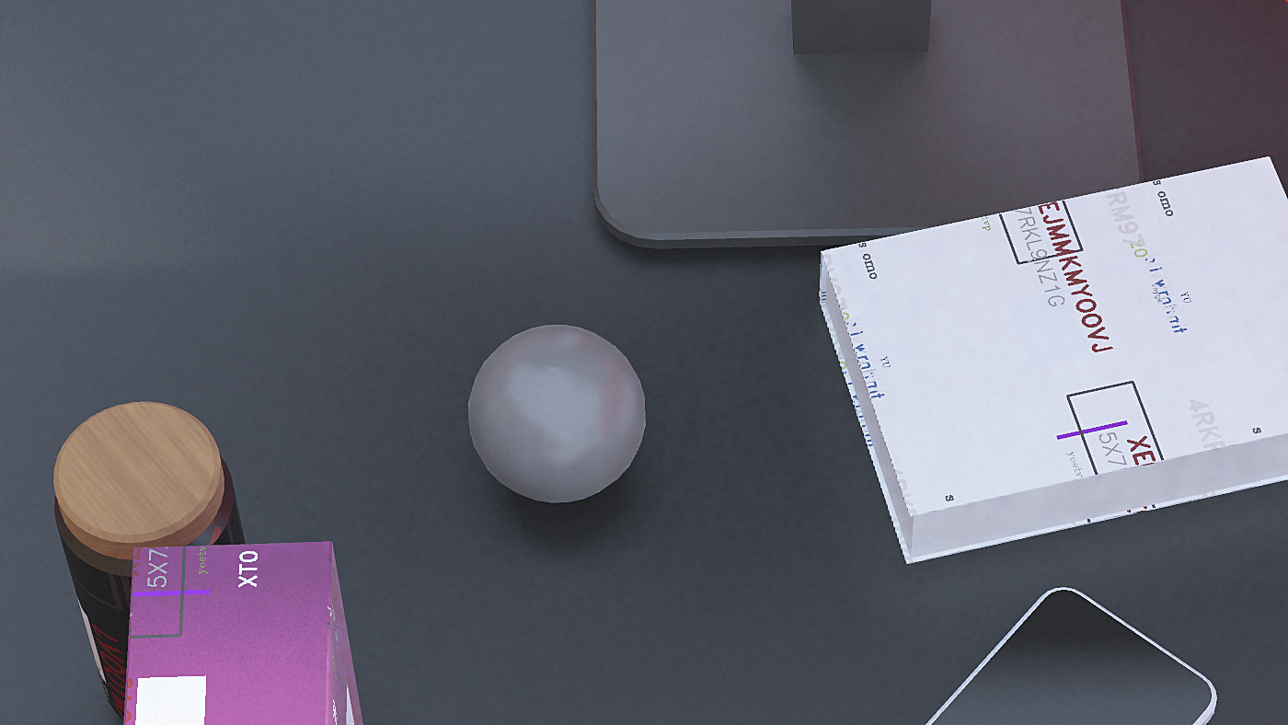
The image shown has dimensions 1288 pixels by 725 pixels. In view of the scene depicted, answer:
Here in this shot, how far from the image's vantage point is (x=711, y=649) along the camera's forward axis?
1380 millimetres

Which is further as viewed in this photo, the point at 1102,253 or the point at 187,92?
the point at 187,92

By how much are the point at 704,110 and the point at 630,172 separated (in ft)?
0.140

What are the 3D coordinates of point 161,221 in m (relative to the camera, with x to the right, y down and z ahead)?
(-0.193, -0.057, 1.494)

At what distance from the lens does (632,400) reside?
1383 mm

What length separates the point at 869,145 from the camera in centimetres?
149.6

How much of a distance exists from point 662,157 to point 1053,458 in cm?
21.8

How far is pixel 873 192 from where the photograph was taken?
58.40 inches

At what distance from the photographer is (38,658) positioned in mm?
1383

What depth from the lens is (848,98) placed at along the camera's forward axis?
151.0 cm

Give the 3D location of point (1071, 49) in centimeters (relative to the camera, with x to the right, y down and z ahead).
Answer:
(17.4, -12.8, 152.2)

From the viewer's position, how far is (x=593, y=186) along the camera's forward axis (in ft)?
4.887

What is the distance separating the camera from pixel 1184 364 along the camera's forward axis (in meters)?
1.405

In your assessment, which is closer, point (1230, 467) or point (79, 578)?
point (79, 578)

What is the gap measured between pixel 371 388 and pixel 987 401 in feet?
0.787

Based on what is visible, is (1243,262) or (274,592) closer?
(274,592)

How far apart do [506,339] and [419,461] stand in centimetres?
6.5
